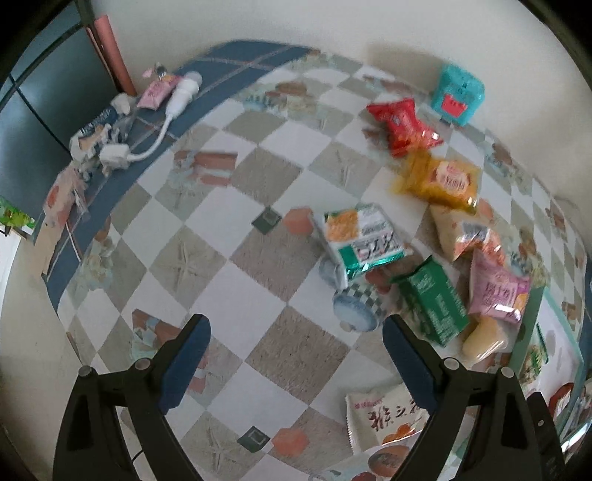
1. distance camera the point at 350,132
No need to be exact. Spell it out.
twenty-five centimetres
2. Is the point at 448,255 more remote from the camera than the point at 400,117? (Y/N)
N
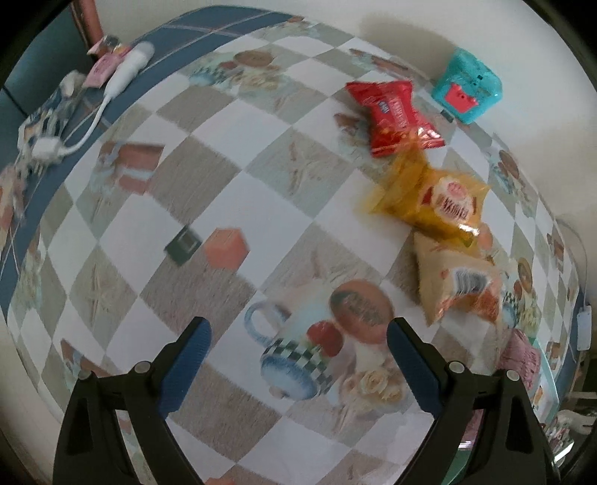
3. distance camera the point at 235,445
No need to be exact. Spell it out.
twelve centimetres
4. Is the point at 127,280 more remote from the camera than the point at 288,106? (Y/N)
N
